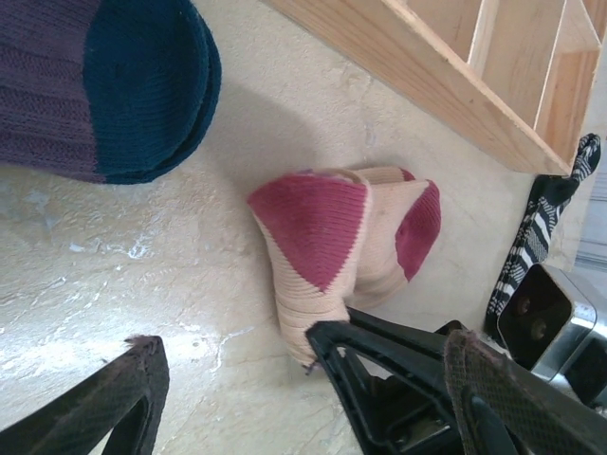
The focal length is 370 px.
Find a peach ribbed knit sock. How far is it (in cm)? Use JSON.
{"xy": [405, 213], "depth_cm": 21.9}
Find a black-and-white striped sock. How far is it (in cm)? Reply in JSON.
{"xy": [551, 194], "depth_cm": 40.8}
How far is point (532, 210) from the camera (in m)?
0.404
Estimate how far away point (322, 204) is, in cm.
15.1
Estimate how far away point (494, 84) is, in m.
0.278
